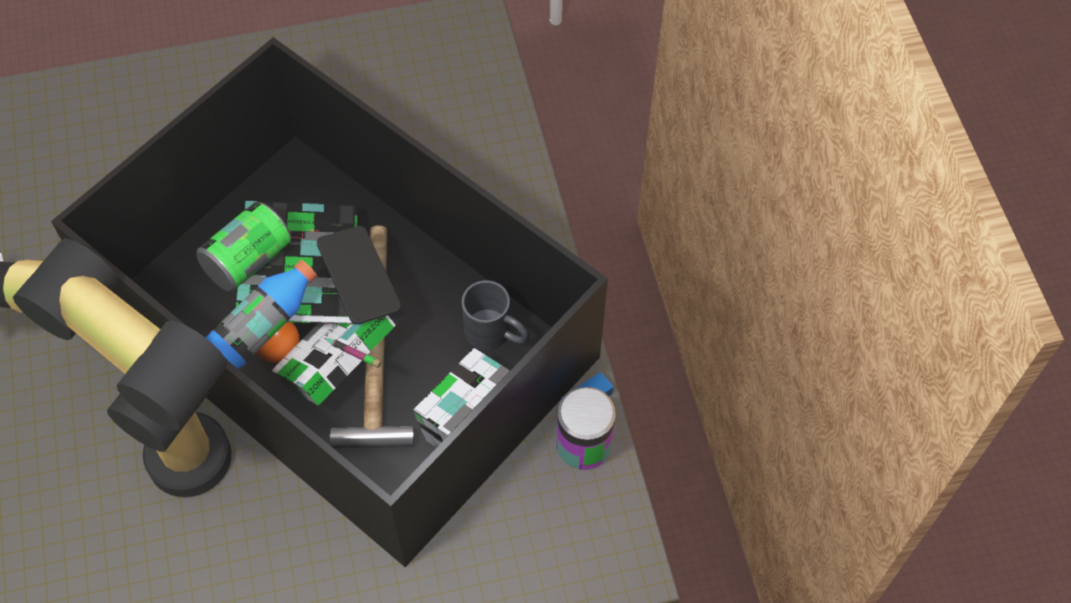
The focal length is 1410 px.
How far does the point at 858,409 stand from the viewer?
6.141ft

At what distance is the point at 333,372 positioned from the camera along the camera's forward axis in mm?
1867

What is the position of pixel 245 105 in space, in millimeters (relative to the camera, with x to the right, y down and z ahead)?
(-411, -278, 1999)

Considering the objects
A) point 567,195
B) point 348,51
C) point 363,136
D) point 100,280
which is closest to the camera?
point 100,280

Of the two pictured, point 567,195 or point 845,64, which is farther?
point 567,195

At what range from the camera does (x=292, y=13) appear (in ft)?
10.95

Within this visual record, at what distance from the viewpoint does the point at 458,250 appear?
6.659 feet

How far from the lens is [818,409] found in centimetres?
204.3

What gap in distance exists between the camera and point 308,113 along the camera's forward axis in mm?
2055

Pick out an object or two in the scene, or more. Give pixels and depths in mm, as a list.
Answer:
- can (585,428): 1802 mm
- bottle (261,314): 1804 mm

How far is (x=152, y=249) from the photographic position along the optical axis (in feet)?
6.65

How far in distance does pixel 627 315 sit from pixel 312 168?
1.00m

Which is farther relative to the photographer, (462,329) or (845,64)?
(462,329)

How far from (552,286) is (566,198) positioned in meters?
1.21

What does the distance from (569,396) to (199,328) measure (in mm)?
550

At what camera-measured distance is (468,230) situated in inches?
77.02

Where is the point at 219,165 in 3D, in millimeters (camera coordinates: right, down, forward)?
(-456, -196, 2037)

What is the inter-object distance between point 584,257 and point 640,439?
43.4cm
